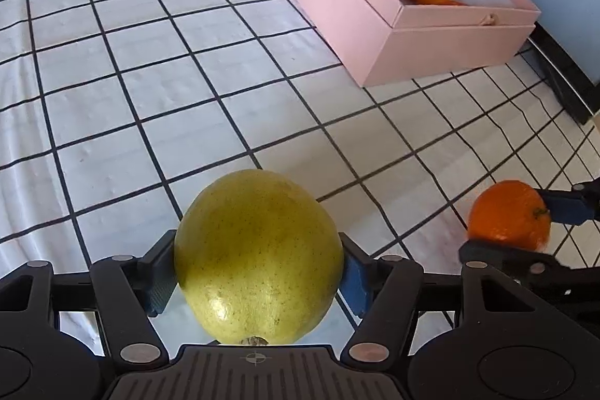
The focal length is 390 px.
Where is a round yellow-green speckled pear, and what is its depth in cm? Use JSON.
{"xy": [257, 248], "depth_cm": 11.0}
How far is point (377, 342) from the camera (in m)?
0.063
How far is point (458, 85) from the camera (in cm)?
27.2
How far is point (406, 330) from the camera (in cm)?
6.6
